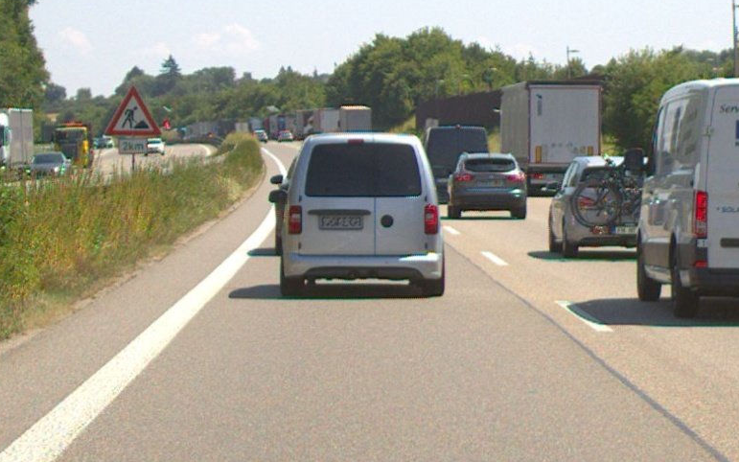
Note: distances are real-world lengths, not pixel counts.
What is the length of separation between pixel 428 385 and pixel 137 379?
2.17 metres

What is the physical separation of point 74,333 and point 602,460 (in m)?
12.5

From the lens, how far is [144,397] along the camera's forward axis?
69.7ft

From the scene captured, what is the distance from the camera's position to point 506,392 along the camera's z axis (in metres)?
21.9

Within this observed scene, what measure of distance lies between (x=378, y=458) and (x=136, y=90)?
163 feet

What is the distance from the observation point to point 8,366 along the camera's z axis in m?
24.4

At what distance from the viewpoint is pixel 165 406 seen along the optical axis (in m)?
20.3

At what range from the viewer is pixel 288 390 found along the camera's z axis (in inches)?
873

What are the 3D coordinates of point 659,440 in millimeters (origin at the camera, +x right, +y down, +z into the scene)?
(1613, 1159, 18275)

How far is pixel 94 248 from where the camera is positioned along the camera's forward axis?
37.4m

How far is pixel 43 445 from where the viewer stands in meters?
17.8

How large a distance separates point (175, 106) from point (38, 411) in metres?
46.1

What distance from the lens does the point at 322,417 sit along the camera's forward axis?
64.6 ft

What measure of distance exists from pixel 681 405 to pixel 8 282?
9.64 metres

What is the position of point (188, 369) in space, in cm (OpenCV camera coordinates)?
(-134, 102, 2434)

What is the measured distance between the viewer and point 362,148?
34328mm

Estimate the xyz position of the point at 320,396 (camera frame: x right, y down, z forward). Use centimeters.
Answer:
(-32, 107, 2144)

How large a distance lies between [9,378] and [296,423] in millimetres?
4257
